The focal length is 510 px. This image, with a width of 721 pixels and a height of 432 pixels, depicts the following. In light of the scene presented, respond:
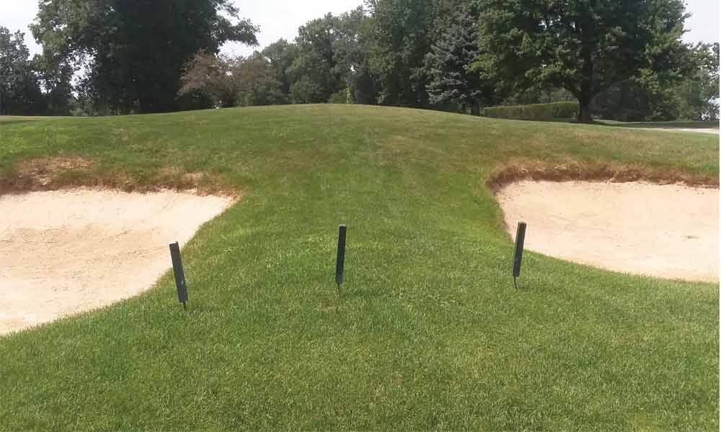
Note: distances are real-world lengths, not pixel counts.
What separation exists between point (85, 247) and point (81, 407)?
7855mm

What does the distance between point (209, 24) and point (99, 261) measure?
156 ft

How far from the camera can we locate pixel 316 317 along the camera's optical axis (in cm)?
629

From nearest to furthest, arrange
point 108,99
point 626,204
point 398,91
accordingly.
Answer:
point 626,204 → point 108,99 → point 398,91

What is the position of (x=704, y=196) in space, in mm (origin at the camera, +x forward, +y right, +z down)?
(14922, 10050, -558)

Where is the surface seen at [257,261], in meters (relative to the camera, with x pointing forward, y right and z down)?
(8.27, -1.66, 0.74)

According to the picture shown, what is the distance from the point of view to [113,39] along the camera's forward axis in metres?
46.2

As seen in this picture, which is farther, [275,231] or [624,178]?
[624,178]

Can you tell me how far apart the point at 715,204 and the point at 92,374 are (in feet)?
52.3

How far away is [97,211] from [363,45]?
6340 centimetres

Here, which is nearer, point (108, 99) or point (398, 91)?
point (108, 99)

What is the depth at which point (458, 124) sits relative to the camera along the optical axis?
801 inches

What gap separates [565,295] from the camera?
733cm

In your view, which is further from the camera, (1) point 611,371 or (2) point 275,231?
(2) point 275,231

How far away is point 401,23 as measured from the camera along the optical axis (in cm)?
5903

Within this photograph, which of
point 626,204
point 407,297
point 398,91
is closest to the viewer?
point 407,297

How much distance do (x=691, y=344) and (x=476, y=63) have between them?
127 feet

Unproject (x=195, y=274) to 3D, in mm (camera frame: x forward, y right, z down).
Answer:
(8211, -2658, 944)

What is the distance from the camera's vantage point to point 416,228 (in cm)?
1015

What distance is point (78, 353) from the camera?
18.3 ft

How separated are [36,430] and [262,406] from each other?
1903 mm

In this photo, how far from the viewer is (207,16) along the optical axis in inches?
2050

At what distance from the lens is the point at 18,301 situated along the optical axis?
9.09 m
